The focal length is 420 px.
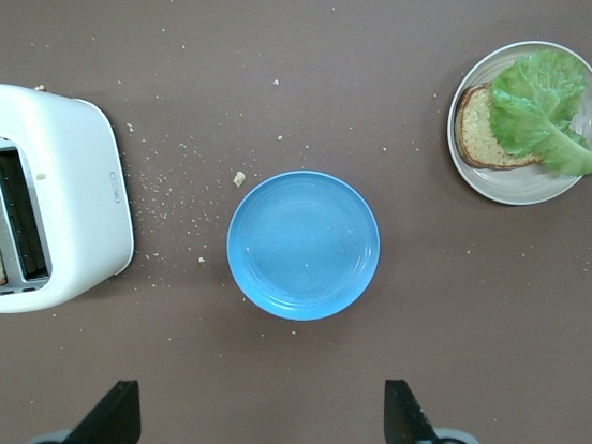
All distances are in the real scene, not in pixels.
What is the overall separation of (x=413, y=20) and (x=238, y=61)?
8.83 inches

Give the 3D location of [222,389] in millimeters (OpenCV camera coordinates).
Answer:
(-107, 243, 592)

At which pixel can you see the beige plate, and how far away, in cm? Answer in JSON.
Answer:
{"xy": [522, 191], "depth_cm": 54.1}

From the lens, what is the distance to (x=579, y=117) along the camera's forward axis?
528 mm

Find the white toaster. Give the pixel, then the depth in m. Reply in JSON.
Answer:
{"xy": [63, 173], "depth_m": 0.398}

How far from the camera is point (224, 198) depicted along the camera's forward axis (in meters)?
0.552

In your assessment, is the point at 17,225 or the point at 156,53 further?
the point at 156,53

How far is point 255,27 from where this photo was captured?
1.711 ft

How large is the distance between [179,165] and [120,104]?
0.107m

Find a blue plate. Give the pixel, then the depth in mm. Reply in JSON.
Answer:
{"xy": [301, 242], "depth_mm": 556}

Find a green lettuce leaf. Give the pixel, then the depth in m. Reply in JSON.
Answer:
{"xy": [541, 103], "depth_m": 0.490}

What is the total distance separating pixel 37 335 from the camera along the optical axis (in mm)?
577

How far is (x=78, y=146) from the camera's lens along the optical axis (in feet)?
1.419

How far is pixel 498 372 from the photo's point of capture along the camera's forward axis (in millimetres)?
591

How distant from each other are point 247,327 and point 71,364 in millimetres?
261

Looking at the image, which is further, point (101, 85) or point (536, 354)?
point (536, 354)

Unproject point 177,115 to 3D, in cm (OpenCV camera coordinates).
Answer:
(-15.3, -13.7, 53.6)

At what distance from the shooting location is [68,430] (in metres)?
0.599

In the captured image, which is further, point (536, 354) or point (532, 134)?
point (536, 354)

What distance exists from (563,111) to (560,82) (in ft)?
0.114

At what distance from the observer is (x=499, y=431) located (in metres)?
0.604
